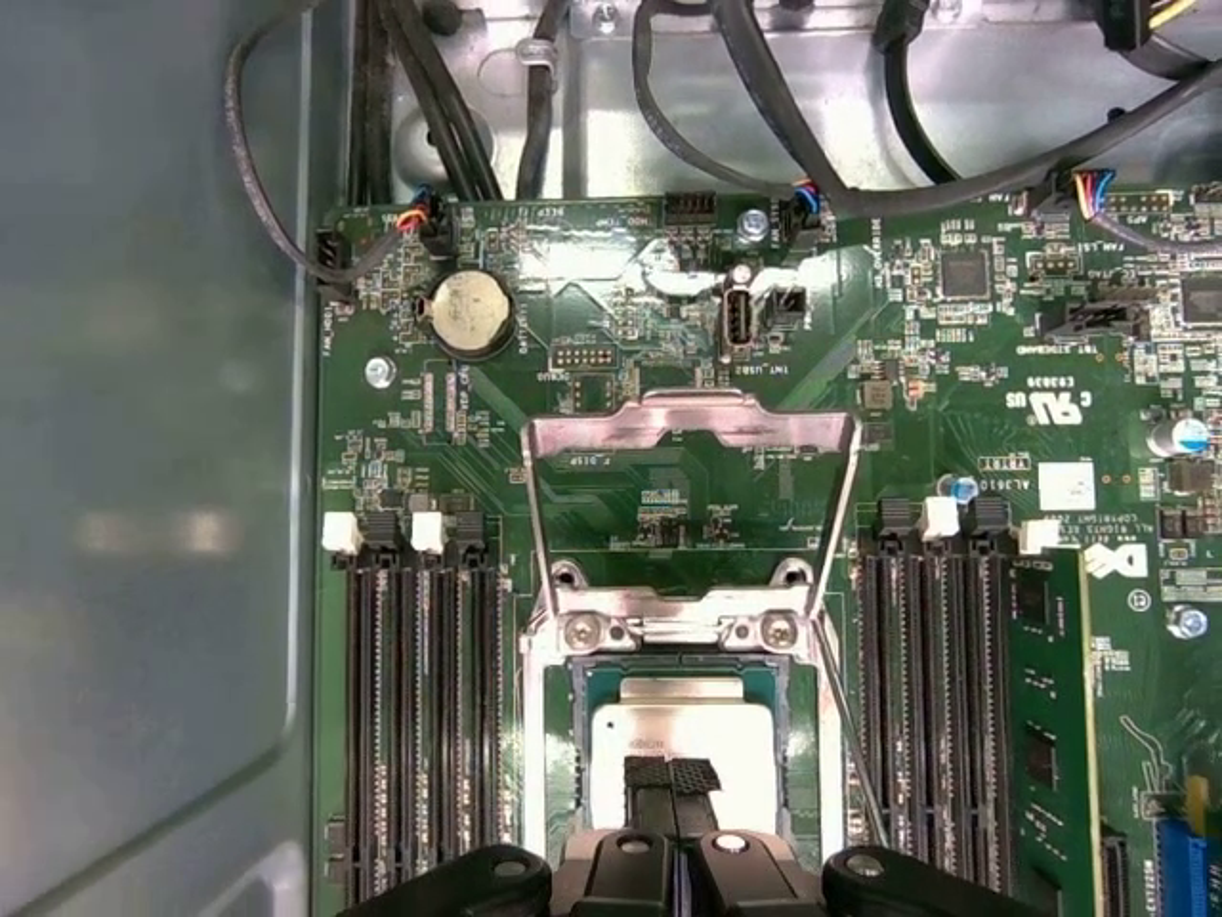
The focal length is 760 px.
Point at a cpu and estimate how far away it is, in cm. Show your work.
Location: (678, 736)
Endpoints: (591, 750), (774, 756)
Span in the image = sqrt((774 - 591)^2 + (756 - 750)^2) = 183 px
Actual span ≈ 4.2 cm
Depth = focal length * actual span / span in the image = 760 * 4.2 / 183 = 17.4 cm
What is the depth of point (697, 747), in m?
0.171
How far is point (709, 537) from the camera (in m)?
0.185
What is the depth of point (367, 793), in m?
0.181
